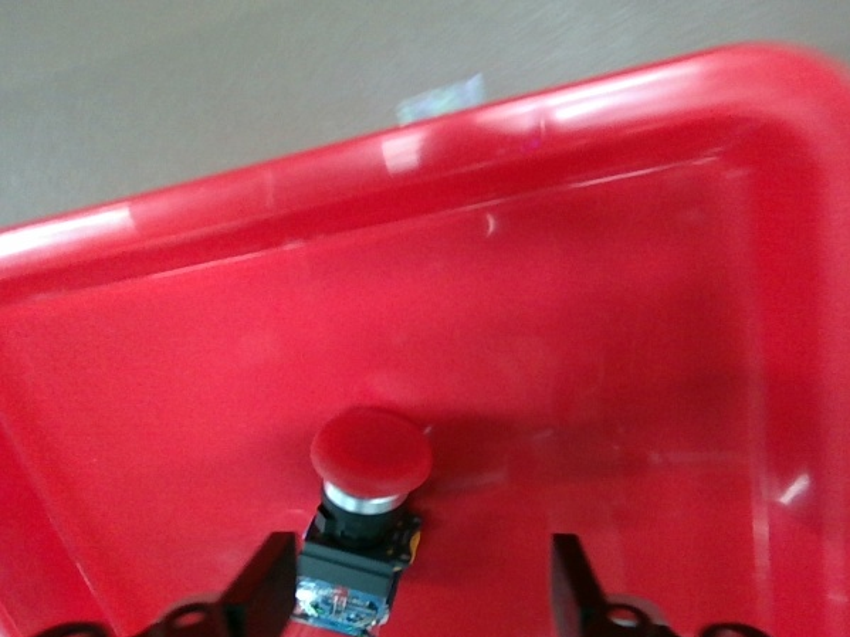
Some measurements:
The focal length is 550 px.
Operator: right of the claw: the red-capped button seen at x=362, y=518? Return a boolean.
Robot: False
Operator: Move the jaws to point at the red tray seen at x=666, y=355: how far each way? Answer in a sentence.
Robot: Move 2.9 inches to the right and 2.3 inches up.
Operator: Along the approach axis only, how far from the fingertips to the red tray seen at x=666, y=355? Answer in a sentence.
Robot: The red tray seen at x=666, y=355 is 0.4 inches ahead.
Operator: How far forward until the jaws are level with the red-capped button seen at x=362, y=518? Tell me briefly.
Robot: About 0.2 inches.
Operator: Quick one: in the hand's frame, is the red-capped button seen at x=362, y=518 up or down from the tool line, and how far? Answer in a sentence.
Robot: Jog 0.4 inches up.
